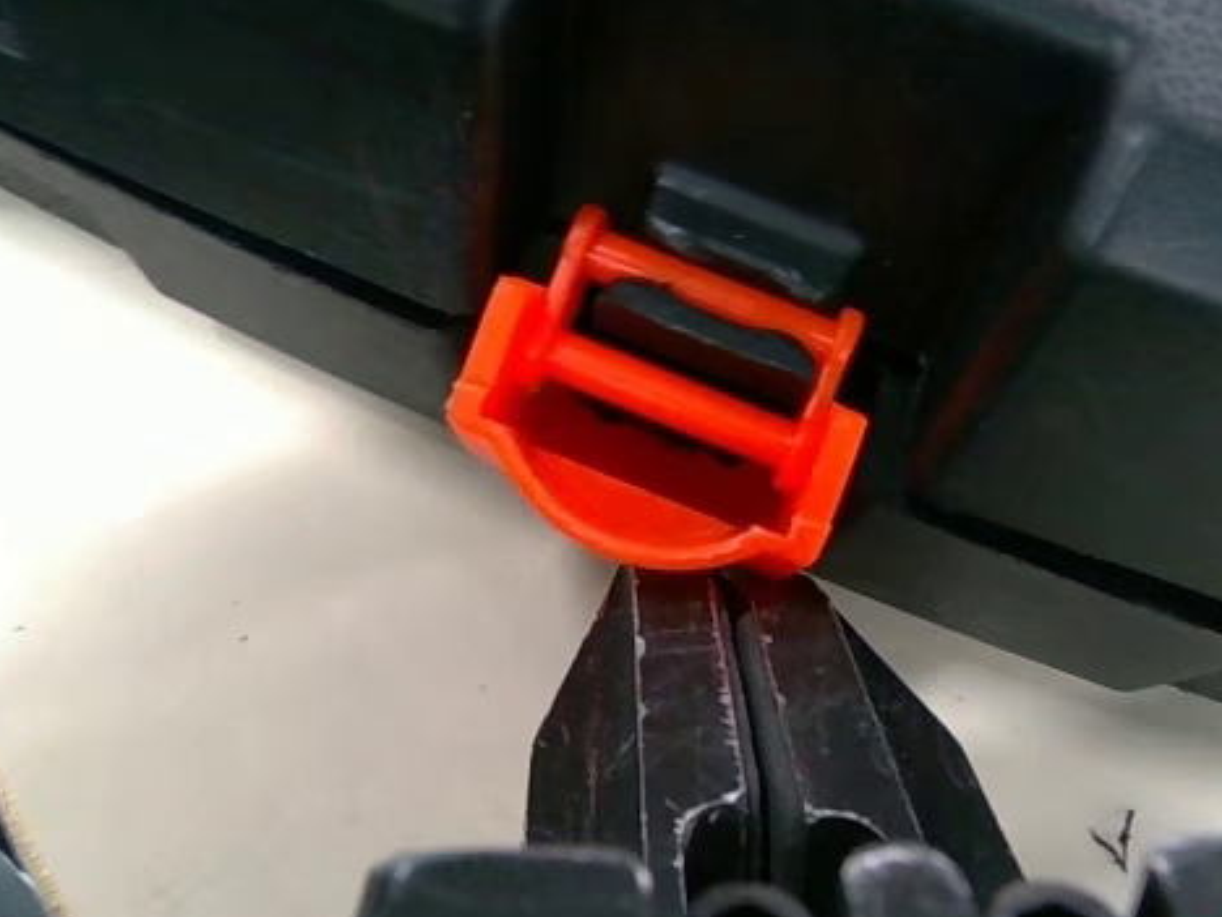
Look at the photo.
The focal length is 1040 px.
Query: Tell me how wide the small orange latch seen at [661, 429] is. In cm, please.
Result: About 2.7 cm.
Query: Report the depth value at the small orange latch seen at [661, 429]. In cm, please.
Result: Depth: 7.8 cm.
